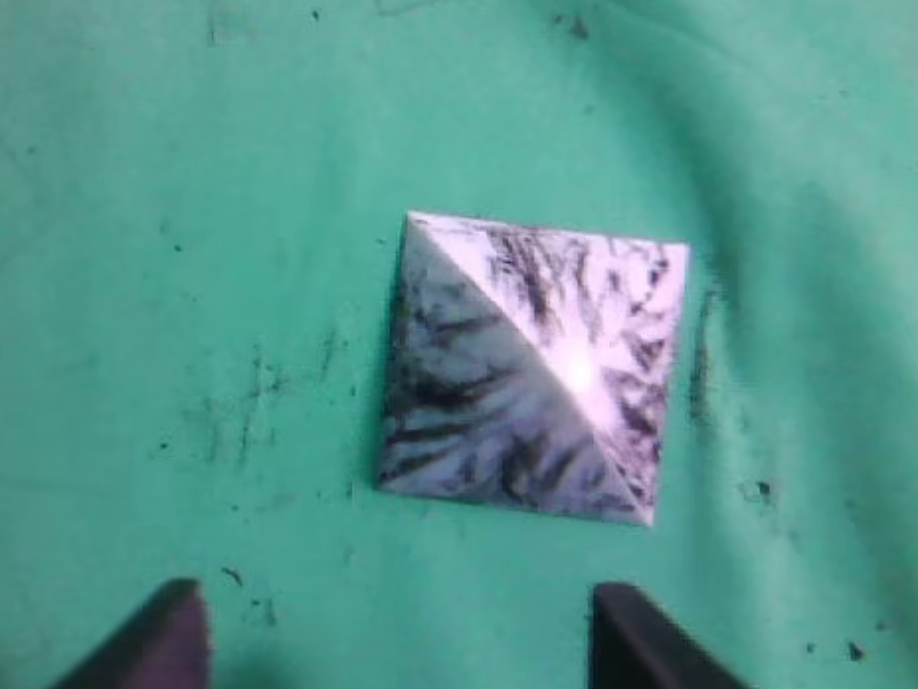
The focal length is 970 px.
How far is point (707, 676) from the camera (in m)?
0.09
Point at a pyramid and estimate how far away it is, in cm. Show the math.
Position in the image: (529, 365)
Edge pixels: (511, 505), (547, 229)
Size in pixels = sqrt((547 - 511)^2 + (505 - 229)^2) = 278 px
Actual size ≈ 5.9 cm
Distance from the camera = focal length * actual size / size in pixels = 970 * 5.9 / 278 = 20.6 cm
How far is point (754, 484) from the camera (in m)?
0.21
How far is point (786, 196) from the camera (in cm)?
20.5
